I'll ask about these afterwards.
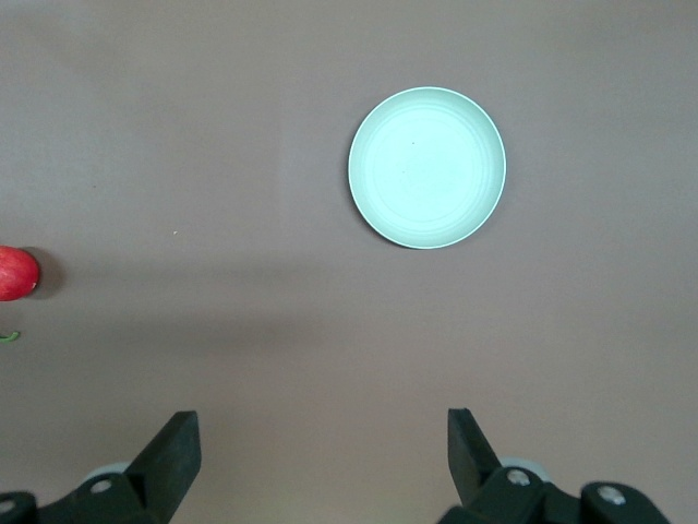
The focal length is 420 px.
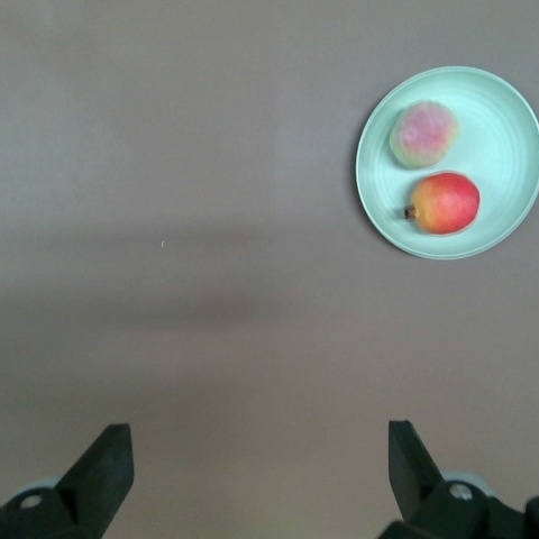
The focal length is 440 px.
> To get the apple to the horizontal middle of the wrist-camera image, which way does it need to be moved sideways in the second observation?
Left.
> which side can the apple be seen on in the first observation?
Left.
